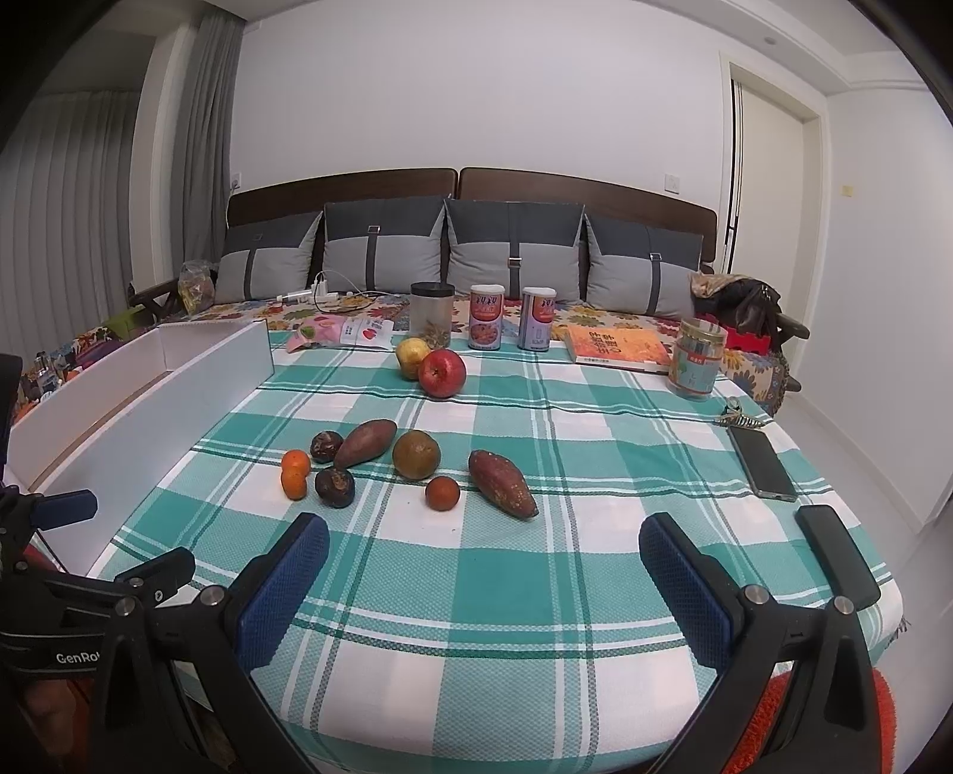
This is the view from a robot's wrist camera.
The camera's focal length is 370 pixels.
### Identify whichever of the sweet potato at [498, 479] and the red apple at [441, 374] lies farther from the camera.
The red apple

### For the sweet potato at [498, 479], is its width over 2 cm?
Yes

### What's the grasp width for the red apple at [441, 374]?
6.7 cm

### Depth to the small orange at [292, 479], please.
32.1 cm

